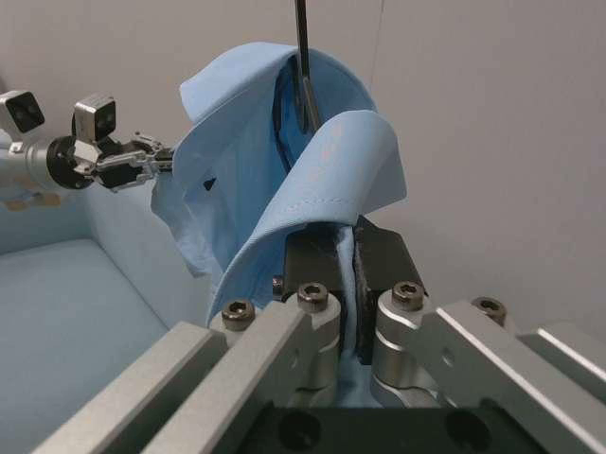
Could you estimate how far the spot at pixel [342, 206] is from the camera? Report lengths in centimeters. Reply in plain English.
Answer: The camera is 15.1 cm from the spot at pixel [342, 206].
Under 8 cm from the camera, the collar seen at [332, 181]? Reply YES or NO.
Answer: NO
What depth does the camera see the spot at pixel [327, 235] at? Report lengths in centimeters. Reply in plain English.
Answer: The spot at pixel [327, 235] sits about 15.2 cm away.
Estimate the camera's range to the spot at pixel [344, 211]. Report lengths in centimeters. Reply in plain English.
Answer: That's 15.0 cm.
